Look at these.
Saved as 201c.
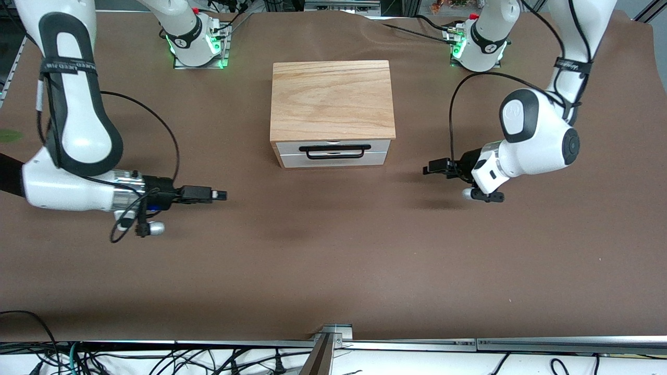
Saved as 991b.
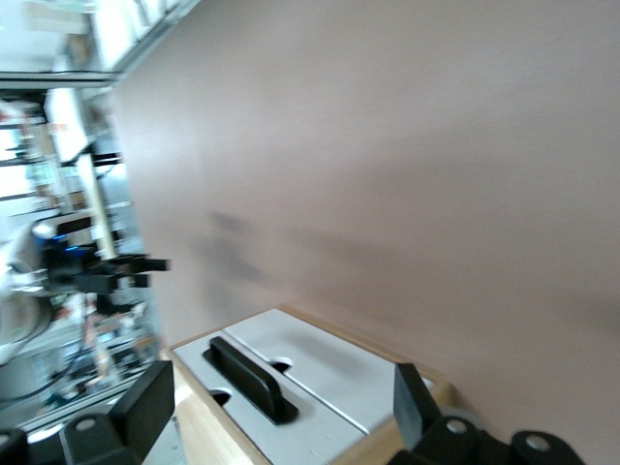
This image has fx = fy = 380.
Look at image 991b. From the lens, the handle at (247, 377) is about 410 mm away.
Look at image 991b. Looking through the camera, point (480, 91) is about 297 mm away.
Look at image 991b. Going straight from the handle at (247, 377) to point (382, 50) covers 365 mm.
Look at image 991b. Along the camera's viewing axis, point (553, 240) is 280 mm out.
